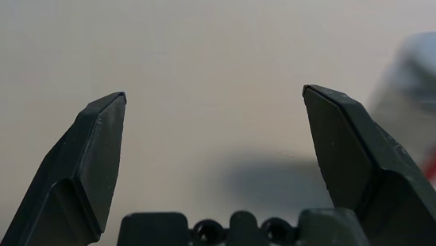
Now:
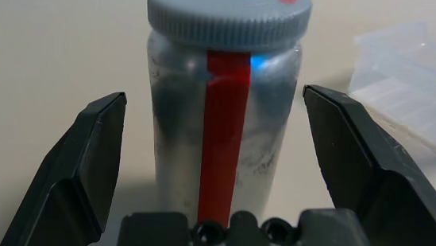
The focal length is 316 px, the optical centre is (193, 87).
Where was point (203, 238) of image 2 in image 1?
on the gripper
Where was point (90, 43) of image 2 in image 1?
[222, 41]
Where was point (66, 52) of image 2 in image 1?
[207, 49]
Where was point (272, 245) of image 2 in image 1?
on the gripper
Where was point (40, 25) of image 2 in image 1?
[175, 19]
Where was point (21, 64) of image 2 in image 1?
[176, 58]
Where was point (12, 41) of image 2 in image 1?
[160, 34]
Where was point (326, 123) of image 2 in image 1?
on the gripper
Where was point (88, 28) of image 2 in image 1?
[215, 24]
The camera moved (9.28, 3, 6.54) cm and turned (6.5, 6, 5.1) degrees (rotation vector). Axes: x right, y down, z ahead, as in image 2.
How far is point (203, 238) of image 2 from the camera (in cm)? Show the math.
In image 1: it moves with the camera, so can't triangulate
Estimated depth ≈ 6.3 cm
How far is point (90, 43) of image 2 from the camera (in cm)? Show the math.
In image 1: (222, 41)
Lens distortion: small
With the camera's turn undone = (222, 41) rotated by (-6.5, -6, -5.1) degrees = (186, 76)
Disparity in x = 186 - 90 = 96 px
Pixels from centre = 186 - 193 = -7 px
Depth = (focal length * move right - pixels from centre * move ahead) / disparity = (316 * 9.28 - (-7) * 6.54) / 96 = (2932.48 - (-45.78)) / 96 = 2978.26 / 96 = 31.0 cm
